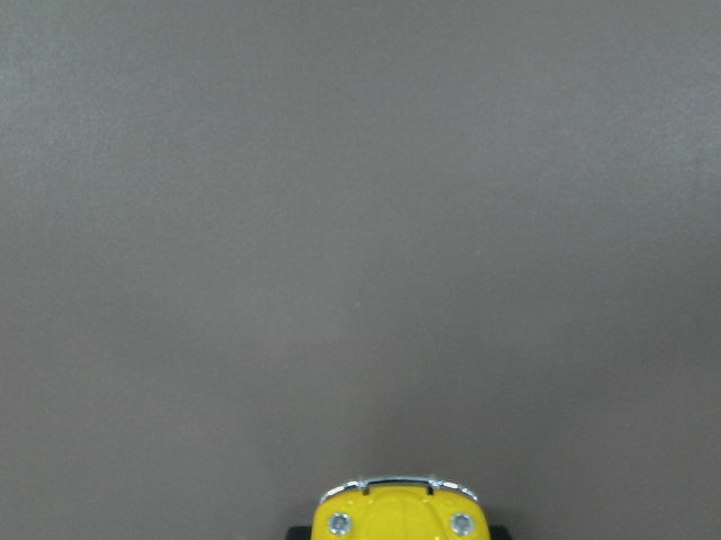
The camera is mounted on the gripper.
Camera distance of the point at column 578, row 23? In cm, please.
I'd say 20.1cm.
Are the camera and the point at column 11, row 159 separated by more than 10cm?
yep
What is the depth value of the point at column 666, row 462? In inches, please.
Around 7.5in.
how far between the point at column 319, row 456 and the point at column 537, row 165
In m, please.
0.133m
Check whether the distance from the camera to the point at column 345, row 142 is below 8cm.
nope
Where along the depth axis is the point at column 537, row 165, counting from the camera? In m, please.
The point at column 537, row 165 sits about 0.196m away.
